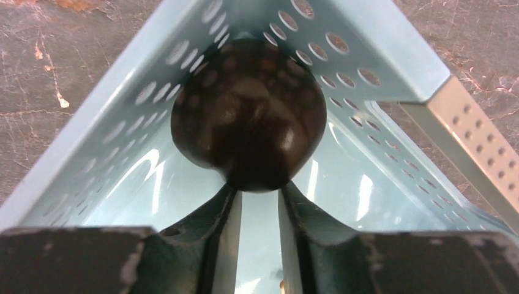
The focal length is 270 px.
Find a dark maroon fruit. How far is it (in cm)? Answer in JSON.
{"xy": [249, 114], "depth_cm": 9.8}
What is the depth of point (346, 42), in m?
0.074
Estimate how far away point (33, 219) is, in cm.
8.2
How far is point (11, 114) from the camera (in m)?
0.135
